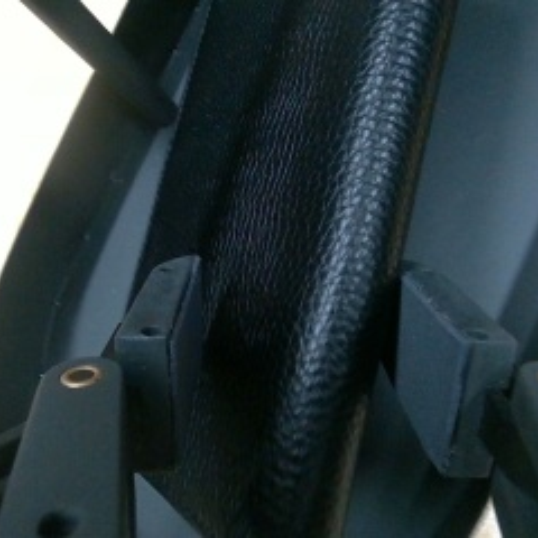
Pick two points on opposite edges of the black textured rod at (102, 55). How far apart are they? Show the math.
Actual size ≈ 1.1 cm
Edges: (92, 66), (117, 41)
Size in pixels = √((117 − 92)² + (66 − 41)²) = 35 px
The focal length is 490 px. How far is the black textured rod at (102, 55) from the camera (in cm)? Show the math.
Depth = focal length × actual size / size in pixels = 490 × 1.1 / 35 = 15.4 cm
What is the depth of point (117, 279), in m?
0.181
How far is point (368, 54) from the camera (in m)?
0.095
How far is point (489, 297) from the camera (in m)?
0.135
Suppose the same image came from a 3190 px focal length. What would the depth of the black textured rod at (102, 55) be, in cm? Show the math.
Depth = focal length × actual size / size in pixels = 3190 × 1.1 / 35 = 100.3 cm
